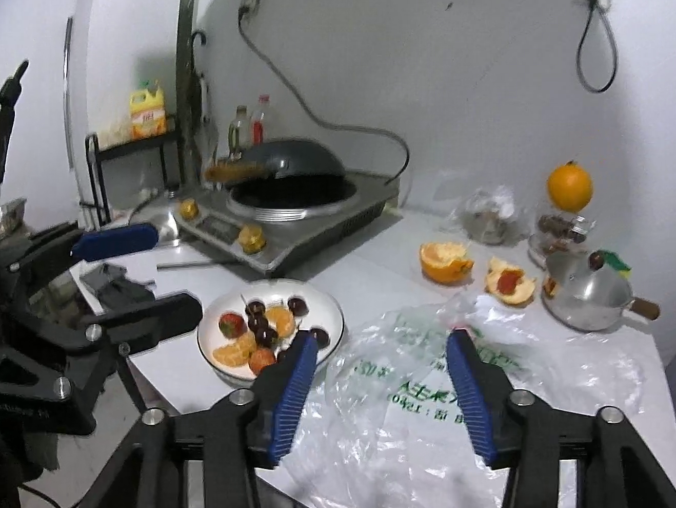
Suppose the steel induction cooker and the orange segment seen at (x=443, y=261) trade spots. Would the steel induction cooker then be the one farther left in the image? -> No
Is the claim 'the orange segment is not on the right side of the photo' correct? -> No
